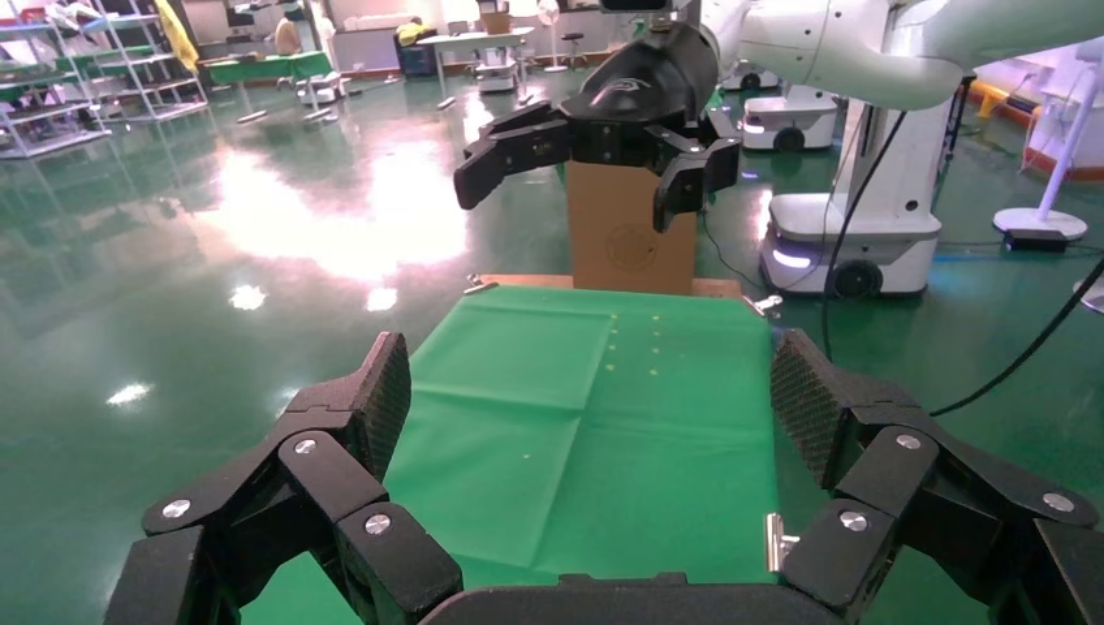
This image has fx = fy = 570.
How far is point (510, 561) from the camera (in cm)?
62.7
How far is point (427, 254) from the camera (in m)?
2.940
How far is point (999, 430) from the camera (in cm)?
164.1
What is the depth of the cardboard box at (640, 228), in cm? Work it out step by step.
Physical size ≈ 40.4 cm
Edge pixels: (569, 225), (695, 231)
Apparent size = √((695 − 569)² + (231 − 225)²) = 126 px
Depth = focal length × physical size ÷ apparent size = 570 × 40.4 ÷ 126 = 182.8 cm
